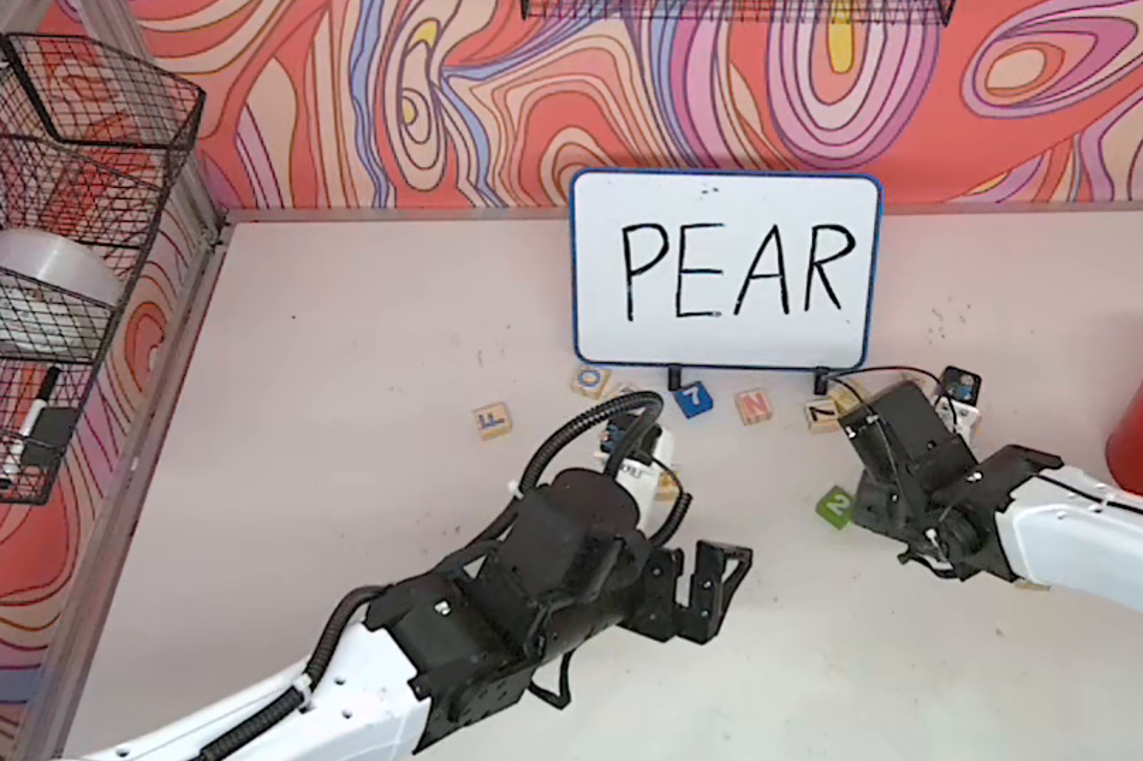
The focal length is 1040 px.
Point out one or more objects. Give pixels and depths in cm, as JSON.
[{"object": "whiteboard with PEAR text", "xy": [703, 270], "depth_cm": 102.6}]
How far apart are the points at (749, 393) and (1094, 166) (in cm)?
53.2
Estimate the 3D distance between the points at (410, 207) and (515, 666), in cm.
77.4
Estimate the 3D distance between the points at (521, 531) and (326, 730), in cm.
14.5
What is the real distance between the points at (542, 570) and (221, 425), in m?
0.93
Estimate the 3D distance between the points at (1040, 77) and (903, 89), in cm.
14.9
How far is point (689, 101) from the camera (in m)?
1.16
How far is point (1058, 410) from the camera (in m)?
1.06
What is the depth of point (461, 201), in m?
1.26
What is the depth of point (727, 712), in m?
0.86
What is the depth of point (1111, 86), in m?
1.15
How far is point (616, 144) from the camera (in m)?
1.20
